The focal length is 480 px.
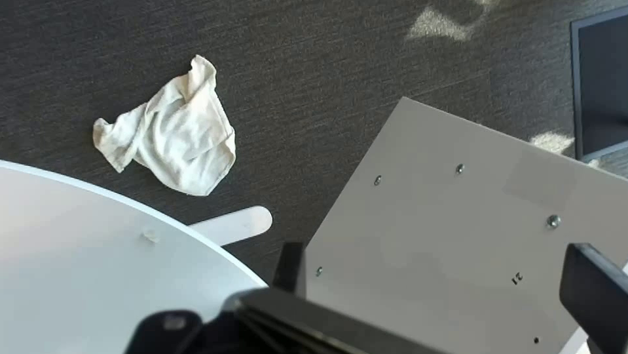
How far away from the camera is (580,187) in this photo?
289mm

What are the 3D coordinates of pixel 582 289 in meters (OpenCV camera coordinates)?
(0.083, 0.035, 0.142)

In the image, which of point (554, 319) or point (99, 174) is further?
point (99, 174)

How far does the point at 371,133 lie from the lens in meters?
1.357

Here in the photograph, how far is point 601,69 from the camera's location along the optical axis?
1414 millimetres

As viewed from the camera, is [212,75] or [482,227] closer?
[482,227]

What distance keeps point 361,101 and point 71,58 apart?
705 millimetres

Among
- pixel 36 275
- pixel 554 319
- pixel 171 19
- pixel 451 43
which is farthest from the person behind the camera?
pixel 451 43

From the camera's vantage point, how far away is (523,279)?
0.942 feet

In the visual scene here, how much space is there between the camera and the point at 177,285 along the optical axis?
1.730 feet

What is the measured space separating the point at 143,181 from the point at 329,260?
923 mm

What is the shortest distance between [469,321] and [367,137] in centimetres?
107.6

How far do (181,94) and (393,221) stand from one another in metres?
0.908

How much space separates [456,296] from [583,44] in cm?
135.5

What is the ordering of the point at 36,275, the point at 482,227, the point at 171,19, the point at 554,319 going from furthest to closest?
the point at 171,19
the point at 36,275
the point at 482,227
the point at 554,319

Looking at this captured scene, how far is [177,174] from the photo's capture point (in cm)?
123.0

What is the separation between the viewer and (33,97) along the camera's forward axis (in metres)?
1.152

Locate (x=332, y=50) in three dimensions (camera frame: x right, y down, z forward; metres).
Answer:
(0.051, -0.328, 1.260)

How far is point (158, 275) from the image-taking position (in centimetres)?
52.0

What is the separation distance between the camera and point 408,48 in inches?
51.15

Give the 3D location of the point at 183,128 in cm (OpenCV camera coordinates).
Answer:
(-32.1, -11.8, 121.4)

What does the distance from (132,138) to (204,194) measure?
0.725ft

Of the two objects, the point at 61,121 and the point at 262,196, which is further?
the point at 262,196
